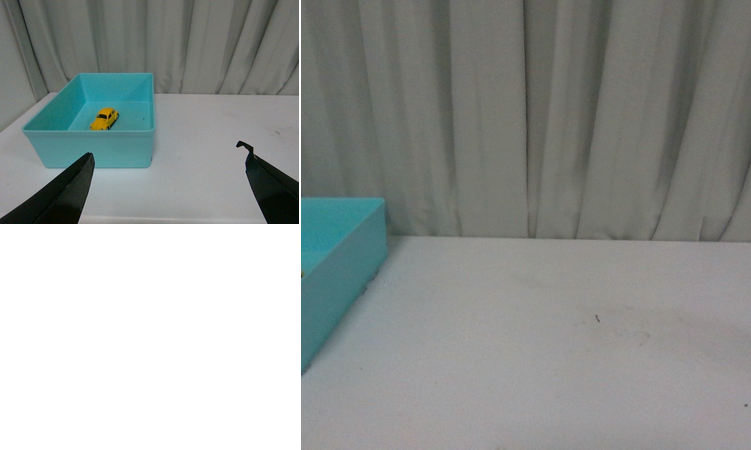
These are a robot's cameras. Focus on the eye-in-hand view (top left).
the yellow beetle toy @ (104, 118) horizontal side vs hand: left
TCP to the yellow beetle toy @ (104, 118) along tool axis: 349 mm
